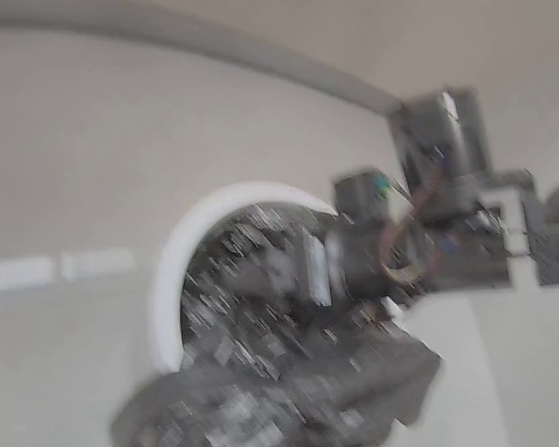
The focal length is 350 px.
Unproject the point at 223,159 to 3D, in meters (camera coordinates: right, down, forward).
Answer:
(-0.098, -0.113, 0.629)

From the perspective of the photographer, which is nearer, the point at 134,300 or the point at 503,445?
the point at 134,300

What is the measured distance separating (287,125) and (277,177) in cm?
15.6

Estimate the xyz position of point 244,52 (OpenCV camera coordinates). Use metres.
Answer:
(-0.080, -0.363, 0.741)

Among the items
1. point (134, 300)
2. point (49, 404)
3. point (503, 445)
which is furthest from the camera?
point (503, 445)

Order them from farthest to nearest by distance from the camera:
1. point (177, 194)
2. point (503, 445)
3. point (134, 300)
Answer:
point (503, 445)
point (177, 194)
point (134, 300)

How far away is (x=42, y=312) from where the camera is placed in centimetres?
35.7

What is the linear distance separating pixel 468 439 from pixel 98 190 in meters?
0.886

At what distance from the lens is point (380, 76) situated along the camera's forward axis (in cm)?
84.8

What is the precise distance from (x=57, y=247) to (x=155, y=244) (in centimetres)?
12.9

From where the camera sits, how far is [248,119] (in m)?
0.715

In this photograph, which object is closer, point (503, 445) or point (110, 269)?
point (110, 269)

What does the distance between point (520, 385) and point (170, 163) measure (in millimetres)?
996

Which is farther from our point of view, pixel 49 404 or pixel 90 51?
pixel 90 51

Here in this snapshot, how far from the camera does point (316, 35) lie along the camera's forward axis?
0.690 m

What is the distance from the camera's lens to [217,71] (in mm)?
724

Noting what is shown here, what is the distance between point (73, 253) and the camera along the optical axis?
1.349ft

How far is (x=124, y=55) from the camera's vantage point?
0.603 metres

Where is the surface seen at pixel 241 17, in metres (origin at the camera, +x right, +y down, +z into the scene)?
(-0.074, -0.367, 0.610)

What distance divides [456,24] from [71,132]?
76.0 cm

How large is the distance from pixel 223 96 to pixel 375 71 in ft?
1.218

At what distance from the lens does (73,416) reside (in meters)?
0.318

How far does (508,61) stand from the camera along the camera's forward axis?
0.804m
